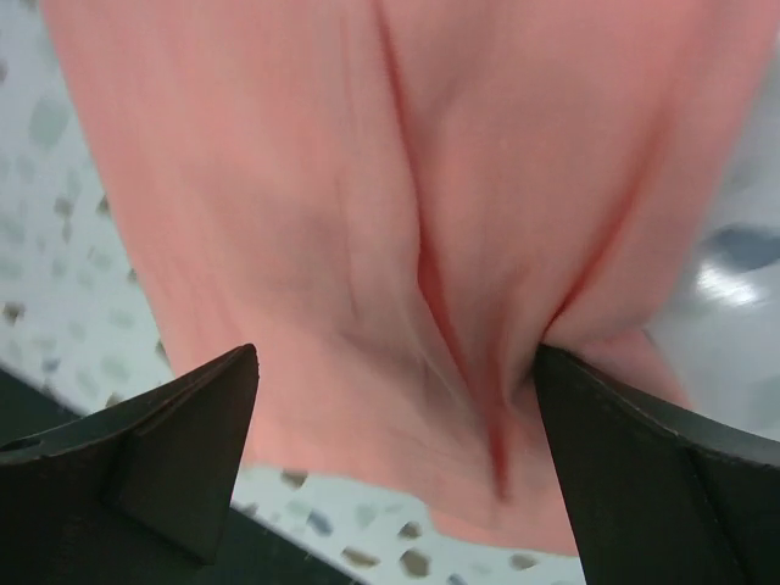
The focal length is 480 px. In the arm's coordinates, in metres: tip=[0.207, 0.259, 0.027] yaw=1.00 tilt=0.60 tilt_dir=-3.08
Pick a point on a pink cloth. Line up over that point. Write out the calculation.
Pink cloth: at (394, 194)
Going straight down, the gripper lands at: (408, 341)
Offset right in the image ≈ -0.003 m
Offset up in the image ≈ 0.048 m
Image right, in the arm's axes = (cos(yaw), sin(yaw)) = (cos(1.00), sin(1.00)) = (0.540, 0.841)
Image up, in the arm's axes = (-sin(yaw), cos(yaw)) = (-0.841, 0.540)
Move = offset right × image right + offset up × image up = -0.003 × (0.540, 0.841) + 0.048 × (-0.841, 0.540) = (-0.042, 0.023) m
Goal = tip + move = (0.207, 0.259) + (-0.042, 0.023) = (0.165, 0.282) m
Length of the move = √((-0.042)² + 0.023²) = 0.048 m
Lined up to begin with (within 0.02 m)? 0.048 ≥ 0.02, so no
